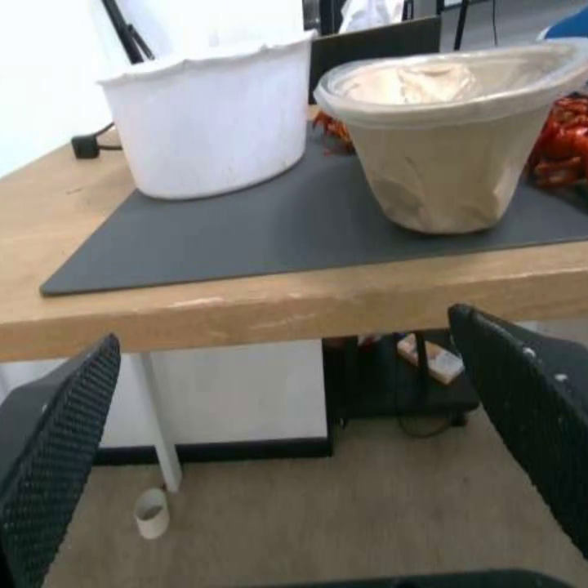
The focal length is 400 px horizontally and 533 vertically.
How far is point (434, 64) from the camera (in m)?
0.316
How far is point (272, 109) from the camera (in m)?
0.339
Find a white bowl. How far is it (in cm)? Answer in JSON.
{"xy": [211, 123], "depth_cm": 32.9}
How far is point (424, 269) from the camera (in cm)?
21.1
